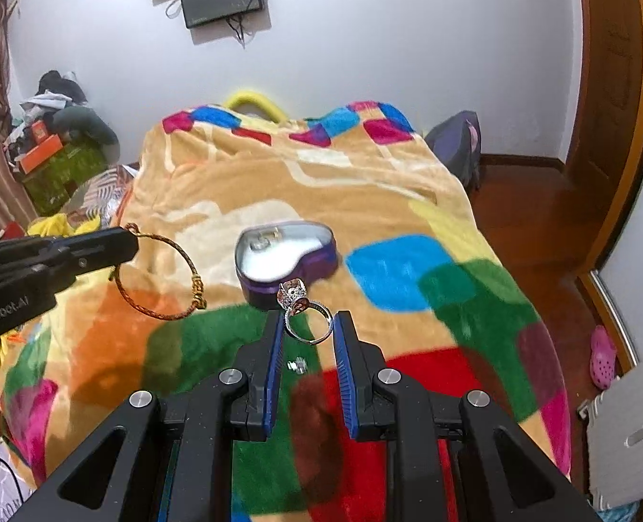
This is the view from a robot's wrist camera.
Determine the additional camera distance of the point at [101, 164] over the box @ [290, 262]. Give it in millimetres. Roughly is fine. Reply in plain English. Close to 1167 mm.
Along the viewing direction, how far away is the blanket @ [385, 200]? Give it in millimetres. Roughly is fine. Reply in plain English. The blanket @ [385, 200] sits about 360 mm away.
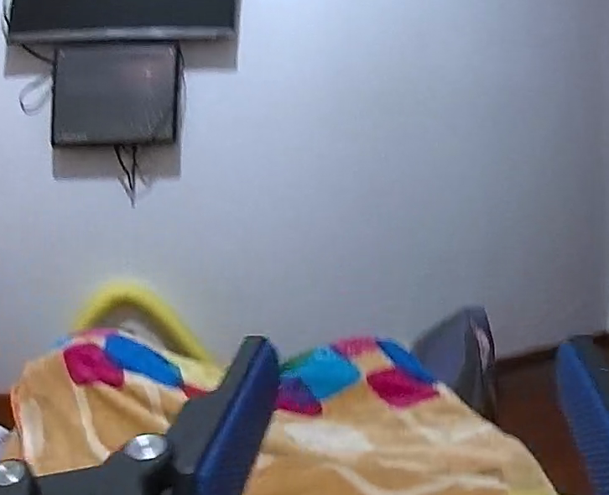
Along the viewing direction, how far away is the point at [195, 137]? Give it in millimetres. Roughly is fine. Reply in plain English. The point at [195, 137] sits about 1522 mm away.
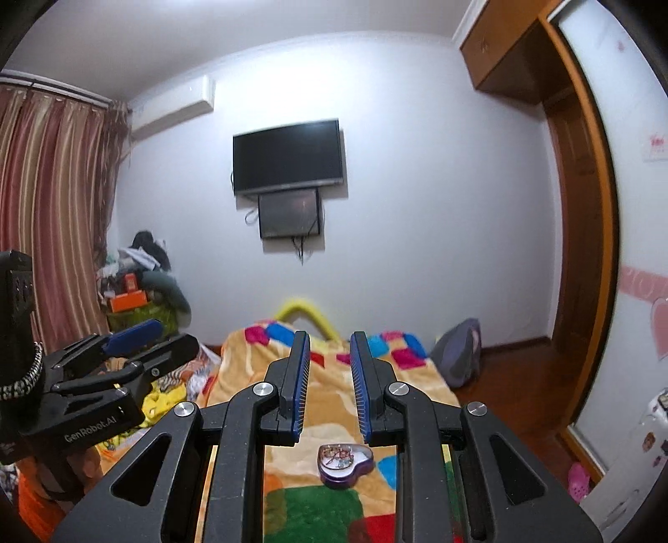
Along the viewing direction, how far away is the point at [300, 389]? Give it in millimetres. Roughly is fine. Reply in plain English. The point at [300, 389] sits about 80 mm away.
